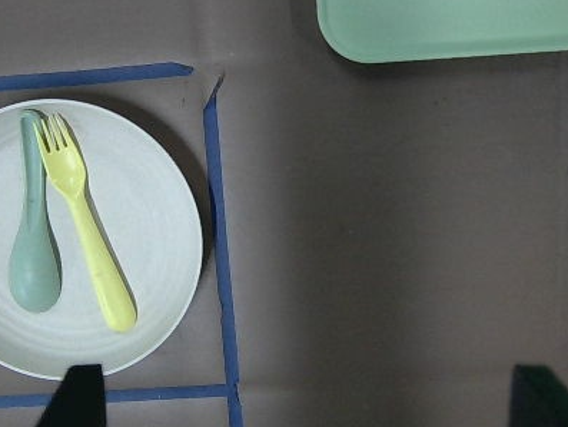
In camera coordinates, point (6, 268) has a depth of 48 cm.
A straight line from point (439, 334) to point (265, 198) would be 16 cm long.
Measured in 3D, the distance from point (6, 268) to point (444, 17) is 35 cm.
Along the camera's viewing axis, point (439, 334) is 49 cm out.
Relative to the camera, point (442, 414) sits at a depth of 51 cm.
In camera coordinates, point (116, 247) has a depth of 47 cm.
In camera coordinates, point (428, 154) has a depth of 46 cm.
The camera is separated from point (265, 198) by 47 cm.
